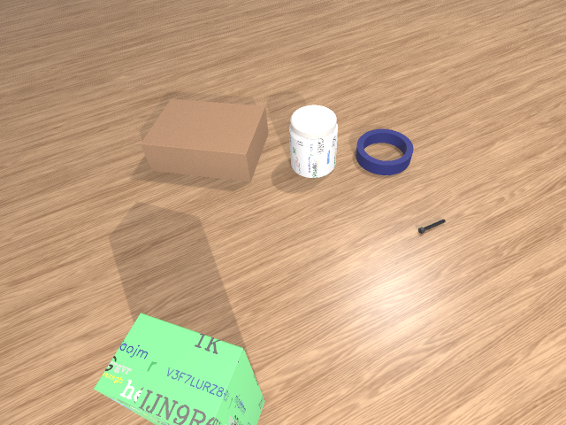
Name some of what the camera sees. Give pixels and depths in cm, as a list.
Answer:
- jar [313, 141]: 58.0 cm
- box [207, 139]: 62.9 cm

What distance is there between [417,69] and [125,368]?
0.846 m

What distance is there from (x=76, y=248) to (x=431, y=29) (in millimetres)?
979

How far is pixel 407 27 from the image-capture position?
98.3 cm

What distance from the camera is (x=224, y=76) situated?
88.1 centimetres

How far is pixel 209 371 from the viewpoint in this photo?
278 millimetres

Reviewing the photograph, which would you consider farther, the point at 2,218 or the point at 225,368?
the point at 2,218

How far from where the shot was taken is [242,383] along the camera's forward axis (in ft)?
1.019

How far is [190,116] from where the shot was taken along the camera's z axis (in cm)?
67.4

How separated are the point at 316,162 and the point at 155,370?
41.8cm

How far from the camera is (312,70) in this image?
87.5 cm

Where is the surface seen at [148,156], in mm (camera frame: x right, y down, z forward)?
(-241, -100, 654)

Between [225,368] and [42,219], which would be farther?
[42,219]

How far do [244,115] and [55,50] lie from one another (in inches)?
28.31

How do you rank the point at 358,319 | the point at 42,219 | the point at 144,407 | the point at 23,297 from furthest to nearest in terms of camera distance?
the point at 42,219 → the point at 23,297 → the point at 358,319 → the point at 144,407

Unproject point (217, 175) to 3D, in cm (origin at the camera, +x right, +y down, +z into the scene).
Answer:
(-11.6, -6.6, 65.5)

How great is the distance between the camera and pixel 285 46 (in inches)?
37.70

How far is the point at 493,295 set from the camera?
1.605 ft
